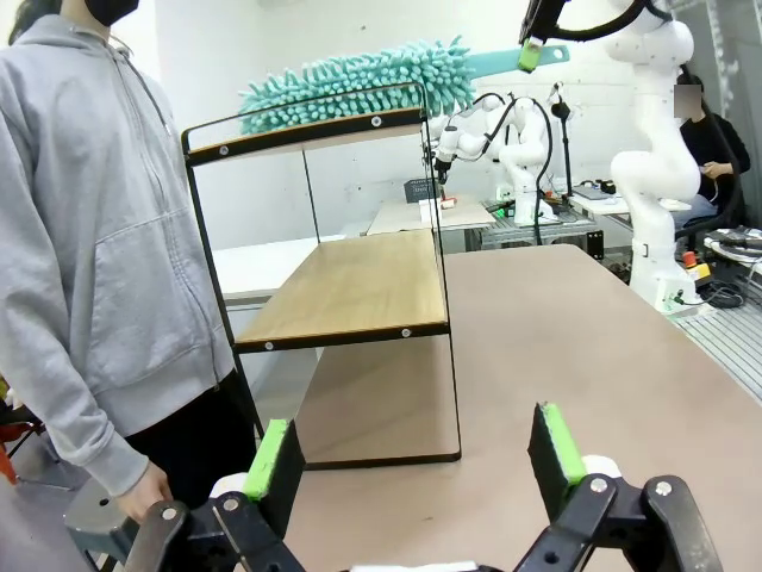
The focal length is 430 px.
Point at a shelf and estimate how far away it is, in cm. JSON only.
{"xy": [344, 286], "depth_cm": 49.6}
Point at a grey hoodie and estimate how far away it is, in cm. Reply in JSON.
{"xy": [95, 238], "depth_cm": 45.7}
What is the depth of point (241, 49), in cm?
273.4
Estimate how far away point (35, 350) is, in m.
0.349
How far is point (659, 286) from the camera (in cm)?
90.1
